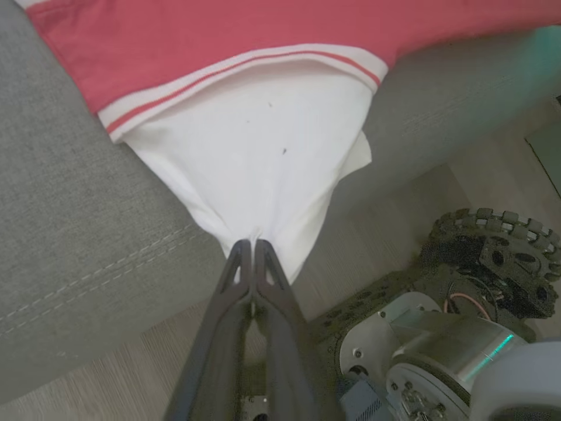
does the point at column 2, row 240 sit closer to the lens than the point at column 72, row 407 does
Answer yes or no.
=> yes
Give the 3D distance separating the point at column 223, row 148 and the point at column 122, row 160. No need to be exact. Say it as you would aloud.
=> fifty-six millimetres
Depth reading at the point at column 433, row 29? No need to be exact. Say it as you would aloud.
=> one hundred seventy-nine millimetres
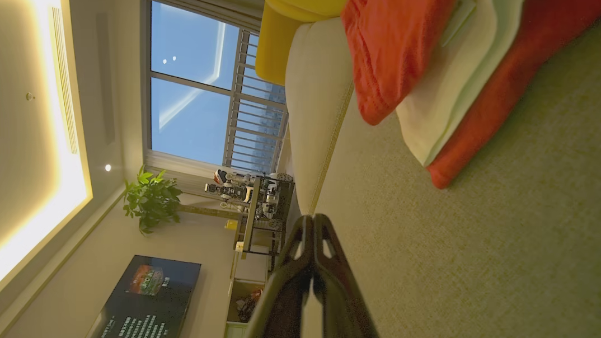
does the point at column 555, row 195 sit closer to the lens than the point at column 46, row 262 does
Answer yes or no.
=> yes
Give the 3D distance separating the point at column 555, row 195 and the point at column 57, row 22. No need to be exact. Say it as you would aloud.
=> three thousand four hundred twenty-four millimetres
Depth reading at the point at column 461, row 144? No need to be exact. Say it as you would aloud.
=> one hundred fifty-six millimetres
